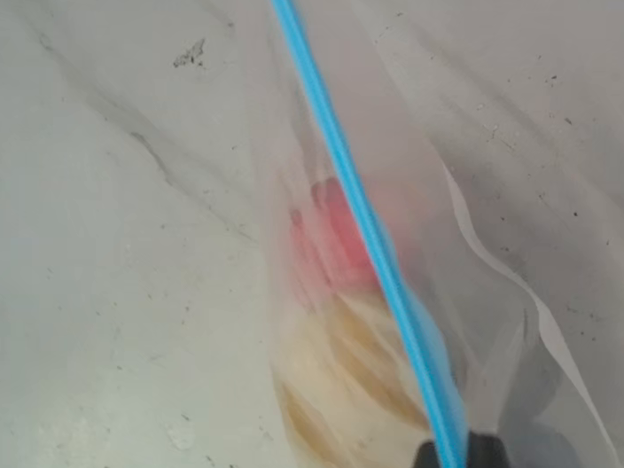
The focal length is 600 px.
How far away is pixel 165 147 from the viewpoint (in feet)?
1.462

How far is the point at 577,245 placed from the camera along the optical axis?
0.379 metres

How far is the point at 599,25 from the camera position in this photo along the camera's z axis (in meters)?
0.415

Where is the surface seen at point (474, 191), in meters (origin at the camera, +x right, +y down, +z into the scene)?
(0.112, -0.028, 0.400)

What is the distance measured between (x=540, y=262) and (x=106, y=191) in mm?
293

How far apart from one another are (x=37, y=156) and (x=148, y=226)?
94 millimetres

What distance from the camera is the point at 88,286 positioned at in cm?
42.9

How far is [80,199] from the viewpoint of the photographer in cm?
44.5

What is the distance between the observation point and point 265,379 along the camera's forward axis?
39.5 cm

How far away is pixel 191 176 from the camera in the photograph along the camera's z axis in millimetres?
438

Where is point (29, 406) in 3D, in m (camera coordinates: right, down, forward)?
(-0.155, 0.088, 0.416)

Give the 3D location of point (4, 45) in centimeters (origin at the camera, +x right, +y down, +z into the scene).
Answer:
(-21.9, -13.4, 48.8)

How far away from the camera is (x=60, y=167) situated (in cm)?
45.4

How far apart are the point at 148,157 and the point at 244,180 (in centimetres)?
6.9

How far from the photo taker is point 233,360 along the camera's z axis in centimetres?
40.1
